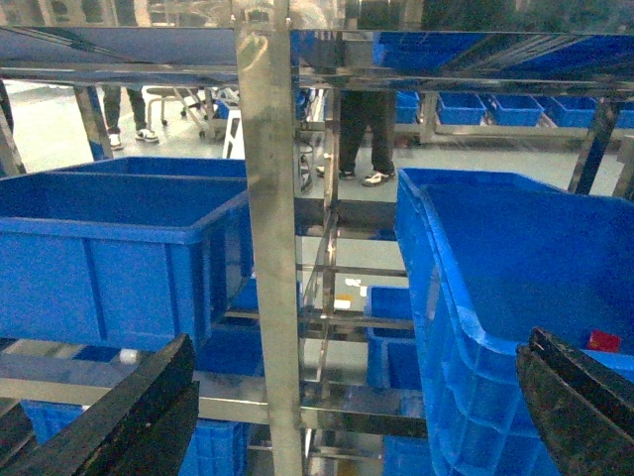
The camera sees the surface at (276, 355) at a depth of 406 mm.
Between the surface at (470, 442) and the surface at (540, 423), the one that comes first in depth is the surface at (540, 423).
The image puts the surface at (604, 404) at a depth of 75 mm.
